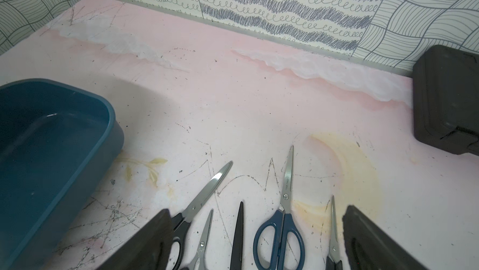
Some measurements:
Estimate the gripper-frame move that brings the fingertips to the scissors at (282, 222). Right by 0.036 m; down by 0.154 m; forward by 0.102 m.
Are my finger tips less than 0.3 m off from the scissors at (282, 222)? Yep.
